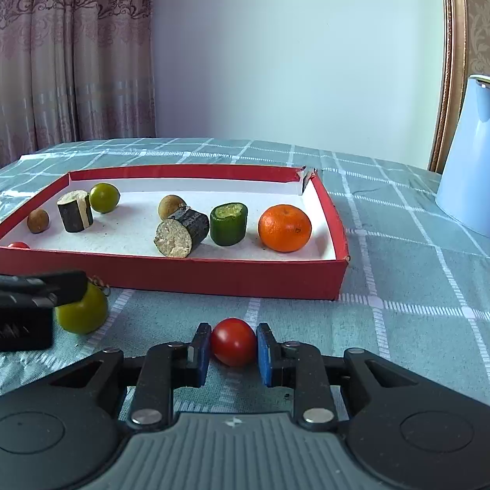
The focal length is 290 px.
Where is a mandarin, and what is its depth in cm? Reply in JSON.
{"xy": [285, 228], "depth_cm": 23.4}
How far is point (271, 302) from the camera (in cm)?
20.0
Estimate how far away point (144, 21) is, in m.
0.974
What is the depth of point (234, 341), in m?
0.131
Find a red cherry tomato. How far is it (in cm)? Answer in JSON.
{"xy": [232, 339], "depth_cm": 13.1}
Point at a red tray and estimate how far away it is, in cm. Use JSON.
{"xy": [126, 258], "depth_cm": 18.8}
